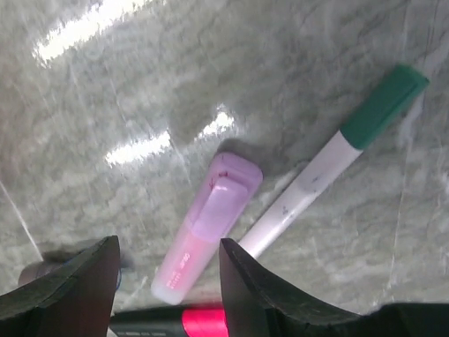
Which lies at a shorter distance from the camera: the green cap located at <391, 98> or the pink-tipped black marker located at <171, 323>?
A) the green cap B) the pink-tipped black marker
A) the green cap
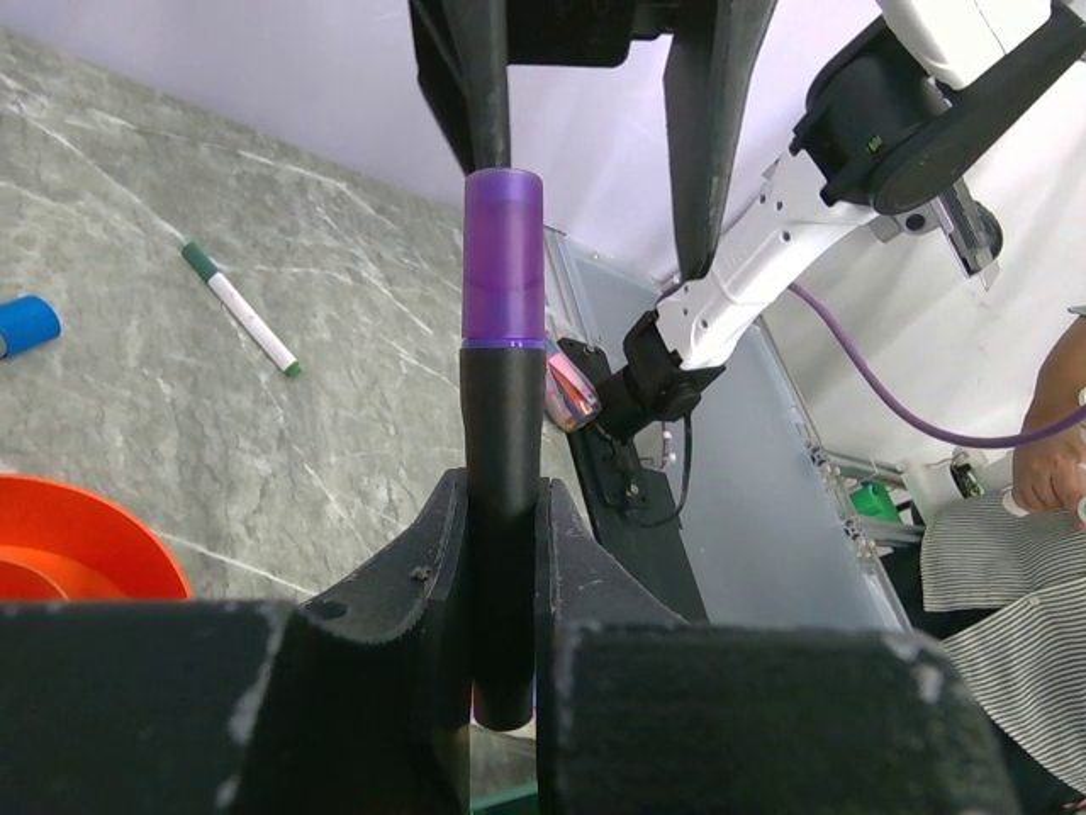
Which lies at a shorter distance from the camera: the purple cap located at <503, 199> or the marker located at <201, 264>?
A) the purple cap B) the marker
A) the purple cap
